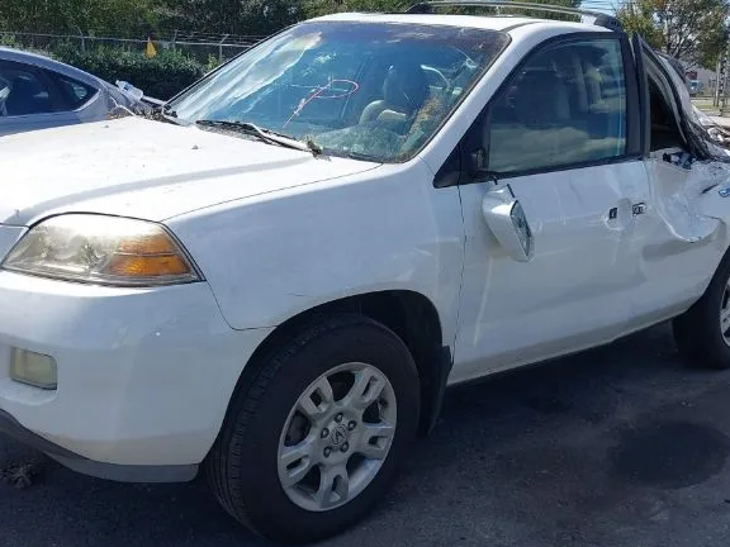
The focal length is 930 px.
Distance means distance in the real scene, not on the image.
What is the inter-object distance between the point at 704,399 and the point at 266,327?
3.04 meters

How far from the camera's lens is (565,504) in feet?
12.3

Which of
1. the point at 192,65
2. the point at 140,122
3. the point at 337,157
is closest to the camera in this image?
the point at 337,157

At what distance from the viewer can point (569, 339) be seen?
4174 mm

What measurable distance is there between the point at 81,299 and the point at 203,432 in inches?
21.7

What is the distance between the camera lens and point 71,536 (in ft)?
10.8

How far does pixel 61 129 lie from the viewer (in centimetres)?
413

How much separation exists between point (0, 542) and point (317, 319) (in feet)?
4.44

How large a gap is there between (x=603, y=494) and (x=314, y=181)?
1.82m

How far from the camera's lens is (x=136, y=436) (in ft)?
9.03

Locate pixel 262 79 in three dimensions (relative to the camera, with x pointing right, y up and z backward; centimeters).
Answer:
(-47, 89, -430)

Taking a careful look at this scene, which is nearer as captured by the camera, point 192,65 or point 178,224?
point 178,224

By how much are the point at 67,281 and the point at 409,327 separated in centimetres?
131

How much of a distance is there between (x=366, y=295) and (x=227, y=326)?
664 millimetres

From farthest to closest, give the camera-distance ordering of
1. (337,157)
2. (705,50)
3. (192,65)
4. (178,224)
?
(705,50), (192,65), (337,157), (178,224)

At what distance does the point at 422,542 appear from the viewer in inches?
133

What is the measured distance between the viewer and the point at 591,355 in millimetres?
5611

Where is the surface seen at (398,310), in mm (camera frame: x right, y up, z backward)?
(127, -141, -3508)

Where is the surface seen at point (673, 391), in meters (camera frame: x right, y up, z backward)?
(1.69, -0.65, -5.08)

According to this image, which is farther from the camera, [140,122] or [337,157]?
[140,122]

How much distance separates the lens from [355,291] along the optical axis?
10.2 feet

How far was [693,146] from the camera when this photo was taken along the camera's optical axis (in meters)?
4.97

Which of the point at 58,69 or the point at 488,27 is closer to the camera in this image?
the point at 488,27
